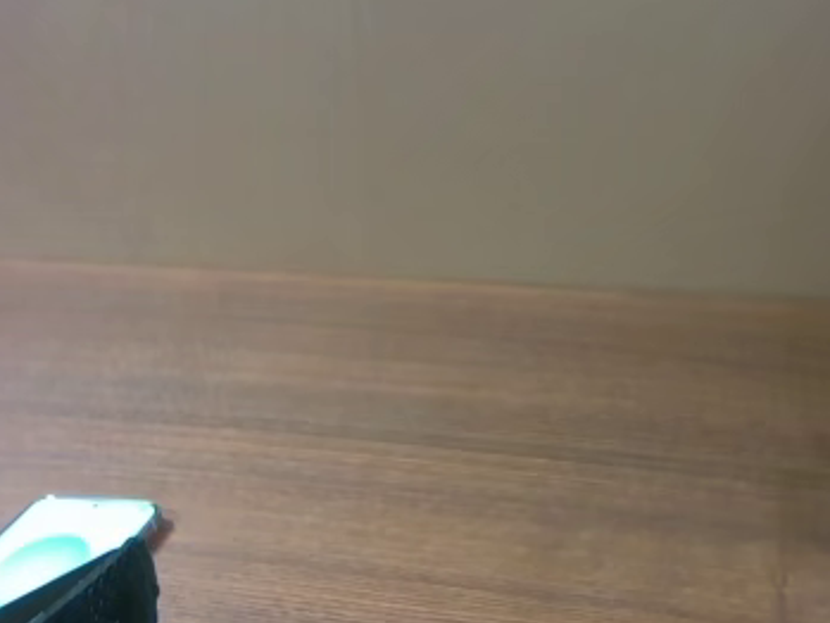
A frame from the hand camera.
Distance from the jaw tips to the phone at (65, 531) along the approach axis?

22 cm.

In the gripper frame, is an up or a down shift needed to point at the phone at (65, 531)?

Down.

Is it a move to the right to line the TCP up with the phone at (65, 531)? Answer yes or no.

No.

